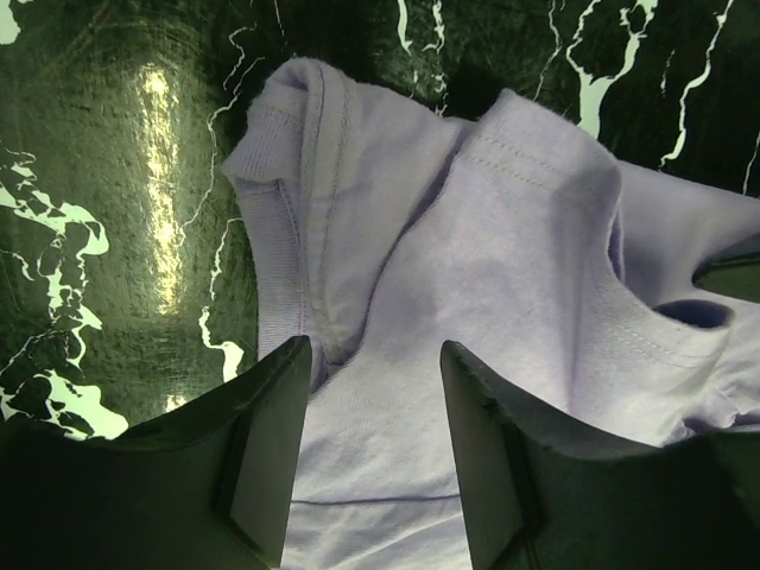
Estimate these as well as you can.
### Figure out whether the cloth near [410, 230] lies left or right of the hand.
Right

### gripper pushed 1 centimeter where it points... still short of the cloth? (yes/no)
Yes

